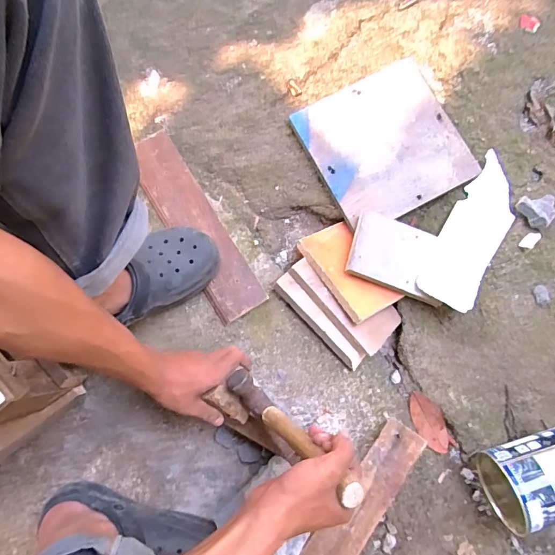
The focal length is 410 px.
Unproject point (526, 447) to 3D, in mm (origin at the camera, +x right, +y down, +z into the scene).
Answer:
(350, 239, 582)

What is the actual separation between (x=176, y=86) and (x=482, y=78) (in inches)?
22.58

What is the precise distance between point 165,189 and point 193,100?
191 millimetres

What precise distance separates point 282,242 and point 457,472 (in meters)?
0.47

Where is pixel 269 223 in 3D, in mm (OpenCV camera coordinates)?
(-14, -97, 733)

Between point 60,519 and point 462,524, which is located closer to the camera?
point 60,519

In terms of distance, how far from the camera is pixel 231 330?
67.0cm

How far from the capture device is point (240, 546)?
32.6cm

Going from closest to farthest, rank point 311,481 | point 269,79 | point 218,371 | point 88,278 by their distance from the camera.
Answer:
point 311,481 < point 88,278 < point 218,371 < point 269,79

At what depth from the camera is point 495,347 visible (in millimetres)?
685

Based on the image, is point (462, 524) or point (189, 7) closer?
point (462, 524)

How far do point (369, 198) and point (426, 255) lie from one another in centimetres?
13.5

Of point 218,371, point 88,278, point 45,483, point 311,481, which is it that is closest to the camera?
point 311,481

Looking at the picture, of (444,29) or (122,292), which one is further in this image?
(444,29)

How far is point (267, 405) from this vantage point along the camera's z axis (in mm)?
524

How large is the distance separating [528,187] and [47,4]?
768 mm

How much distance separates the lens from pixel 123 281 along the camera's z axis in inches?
21.47

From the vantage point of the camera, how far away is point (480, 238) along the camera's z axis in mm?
718

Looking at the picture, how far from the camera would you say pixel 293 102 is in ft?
2.49

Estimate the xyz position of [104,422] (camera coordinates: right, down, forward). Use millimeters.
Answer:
(-267, 224, 637)

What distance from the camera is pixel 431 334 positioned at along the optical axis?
2.248 ft

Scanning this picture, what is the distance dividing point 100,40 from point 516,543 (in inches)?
31.99

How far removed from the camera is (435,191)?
0.71 m
